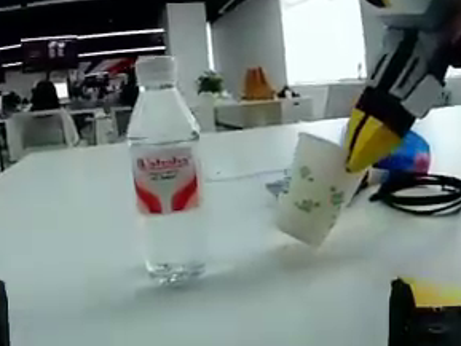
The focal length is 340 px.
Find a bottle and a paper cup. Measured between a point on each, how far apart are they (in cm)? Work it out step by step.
Bottle: pixel (165, 129), depth ≈ 23.8 cm
Paper cup: pixel (310, 208), depth ≈ 27.8 cm
Gap in the image plane ≈ 13.6 cm
Depth gap = 27.8 − 23.8 = 4.0 cm
Distance = √(gap in the image plane² + depth gap²) = √(13.6² + 4.0²) = 14.2 cm
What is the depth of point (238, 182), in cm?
54.3
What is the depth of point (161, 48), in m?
5.696
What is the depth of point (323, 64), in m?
4.054
